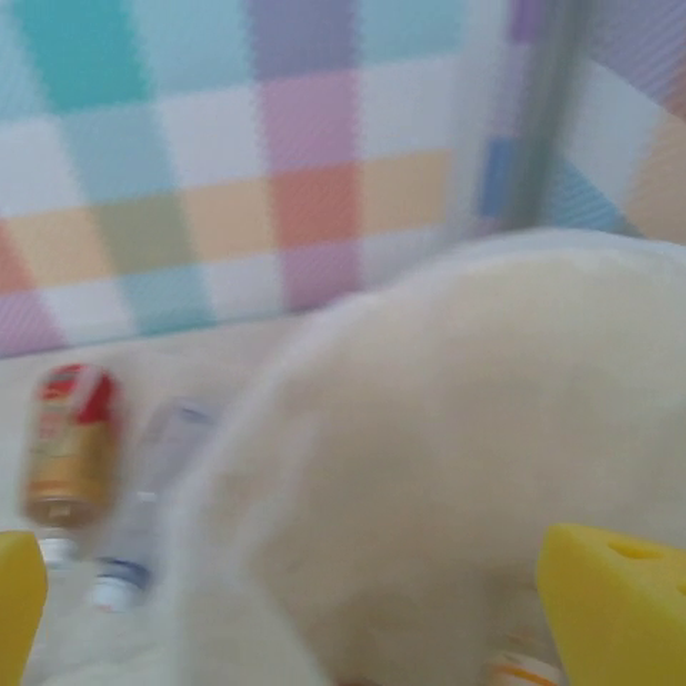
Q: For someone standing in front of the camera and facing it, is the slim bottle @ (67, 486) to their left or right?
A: right
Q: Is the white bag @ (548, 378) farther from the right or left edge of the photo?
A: left
